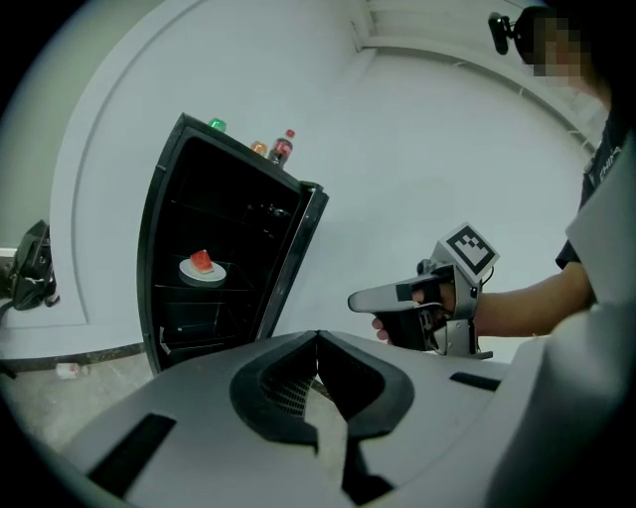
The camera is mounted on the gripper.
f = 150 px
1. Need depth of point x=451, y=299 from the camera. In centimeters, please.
13.7
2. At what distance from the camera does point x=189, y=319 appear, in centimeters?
59.0
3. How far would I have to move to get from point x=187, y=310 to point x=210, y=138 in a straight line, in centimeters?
73.7
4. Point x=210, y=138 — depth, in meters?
0.225
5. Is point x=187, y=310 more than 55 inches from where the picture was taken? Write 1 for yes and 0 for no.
0
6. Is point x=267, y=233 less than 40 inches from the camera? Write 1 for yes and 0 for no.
1
